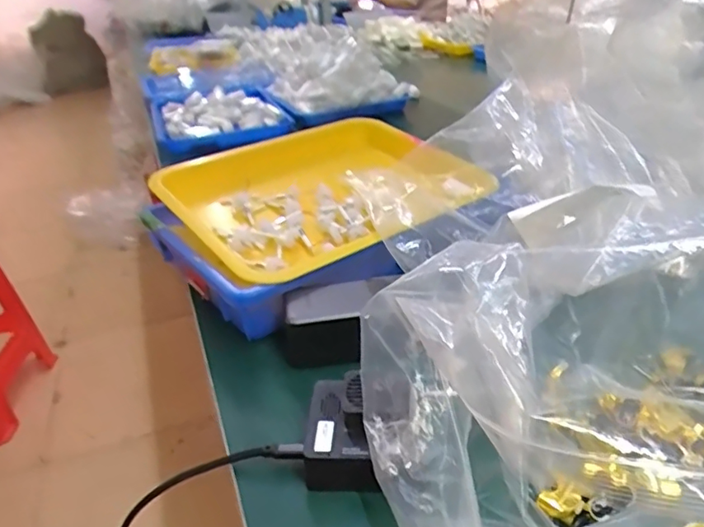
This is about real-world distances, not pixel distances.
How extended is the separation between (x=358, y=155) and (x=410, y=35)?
112.4cm

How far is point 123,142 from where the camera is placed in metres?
2.52

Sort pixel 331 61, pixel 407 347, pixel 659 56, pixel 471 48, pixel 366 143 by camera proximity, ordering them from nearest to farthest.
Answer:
pixel 407 347
pixel 659 56
pixel 366 143
pixel 331 61
pixel 471 48

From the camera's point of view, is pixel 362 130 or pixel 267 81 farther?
pixel 267 81

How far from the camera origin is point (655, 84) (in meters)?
0.44

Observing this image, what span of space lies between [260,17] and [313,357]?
1761mm

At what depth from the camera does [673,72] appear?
0.43 meters

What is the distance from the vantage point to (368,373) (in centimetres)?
34.0

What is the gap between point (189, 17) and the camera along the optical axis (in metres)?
2.05

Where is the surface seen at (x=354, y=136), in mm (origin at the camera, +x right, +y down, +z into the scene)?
(3, -169, 726)

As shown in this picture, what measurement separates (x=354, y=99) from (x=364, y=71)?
94 millimetres

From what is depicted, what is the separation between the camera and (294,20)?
2079mm

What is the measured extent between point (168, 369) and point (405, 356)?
1357mm

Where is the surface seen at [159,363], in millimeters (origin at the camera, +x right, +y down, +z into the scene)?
(-556, 289, 1584)

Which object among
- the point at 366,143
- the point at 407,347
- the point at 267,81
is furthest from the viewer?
the point at 267,81

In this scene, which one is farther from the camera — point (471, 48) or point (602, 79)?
point (471, 48)

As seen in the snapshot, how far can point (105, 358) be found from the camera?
1.61 metres

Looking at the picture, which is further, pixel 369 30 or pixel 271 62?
pixel 369 30

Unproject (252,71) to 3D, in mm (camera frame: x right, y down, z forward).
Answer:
(-241, -468, 1334)

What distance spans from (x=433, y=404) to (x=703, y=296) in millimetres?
270

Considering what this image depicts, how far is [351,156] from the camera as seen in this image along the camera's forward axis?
0.72m

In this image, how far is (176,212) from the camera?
2.106 feet

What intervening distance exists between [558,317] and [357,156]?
0.37m
